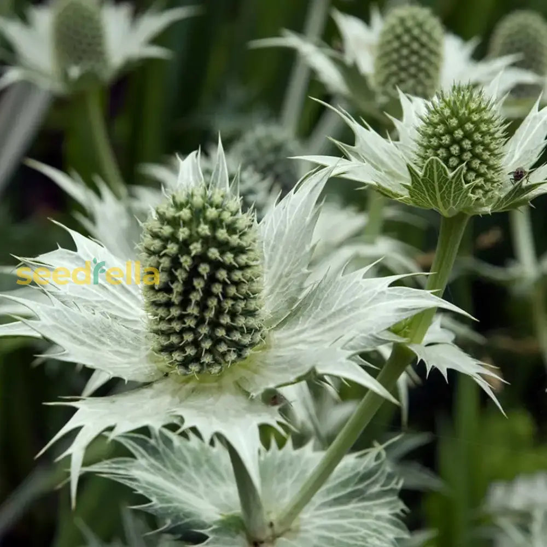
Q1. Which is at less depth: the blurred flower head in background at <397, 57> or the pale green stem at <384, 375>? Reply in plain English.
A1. Comparing the blurred flower head in background at <397, 57> with the pale green stem at <384, 375>, the nearer to the camera is the pale green stem.

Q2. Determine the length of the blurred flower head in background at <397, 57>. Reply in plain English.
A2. The estimate for the length of the blurred flower head in background at <397, 57> is 7.7 cm.

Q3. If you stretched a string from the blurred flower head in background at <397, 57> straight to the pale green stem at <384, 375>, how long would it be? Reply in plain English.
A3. Straight-line distance, the blurred flower head in background at <397, 57> to the pale green stem at <384, 375>: 11.7 cm.

